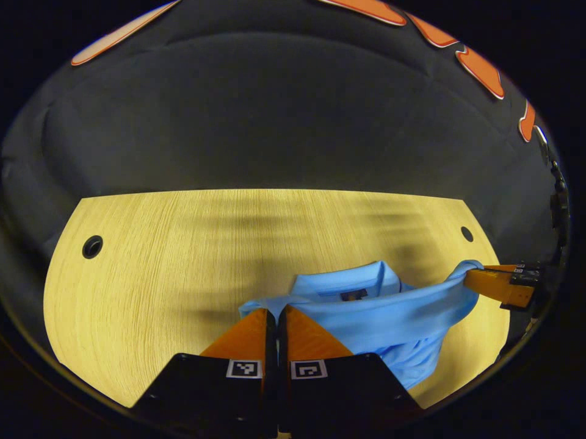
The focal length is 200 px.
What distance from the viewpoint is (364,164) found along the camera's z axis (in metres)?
0.326

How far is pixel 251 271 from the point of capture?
10.25 inches

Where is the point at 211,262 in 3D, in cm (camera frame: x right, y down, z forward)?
(-11.8, 7.1, 26.0)

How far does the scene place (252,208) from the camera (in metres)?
0.344

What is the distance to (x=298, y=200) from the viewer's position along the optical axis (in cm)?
37.3

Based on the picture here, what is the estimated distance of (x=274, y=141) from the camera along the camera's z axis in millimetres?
263

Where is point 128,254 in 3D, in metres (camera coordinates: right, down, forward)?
(-0.269, 0.065, 0.232)

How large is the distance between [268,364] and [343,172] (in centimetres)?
33.7

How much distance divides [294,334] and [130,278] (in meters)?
0.271

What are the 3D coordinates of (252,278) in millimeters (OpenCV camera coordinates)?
(-55, 92, 254)

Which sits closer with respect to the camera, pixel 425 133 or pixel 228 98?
pixel 228 98

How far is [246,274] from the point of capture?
10.07 inches

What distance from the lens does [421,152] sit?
0.305 metres

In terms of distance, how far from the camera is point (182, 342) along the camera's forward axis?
0.168 meters

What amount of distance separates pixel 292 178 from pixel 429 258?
1.047 feet

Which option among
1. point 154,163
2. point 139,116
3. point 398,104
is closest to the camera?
point 139,116

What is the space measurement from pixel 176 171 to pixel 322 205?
0.279 metres

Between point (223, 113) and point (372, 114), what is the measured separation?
21.6 cm

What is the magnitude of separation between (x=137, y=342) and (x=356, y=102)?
1.588 feet

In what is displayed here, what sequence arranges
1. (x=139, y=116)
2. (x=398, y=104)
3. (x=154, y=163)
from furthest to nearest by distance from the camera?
(x=154, y=163) > (x=398, y=104) > (x=139, y=116)

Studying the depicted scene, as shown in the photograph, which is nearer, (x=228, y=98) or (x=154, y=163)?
(x=228, y=98)

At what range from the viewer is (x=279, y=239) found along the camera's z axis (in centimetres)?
30.6
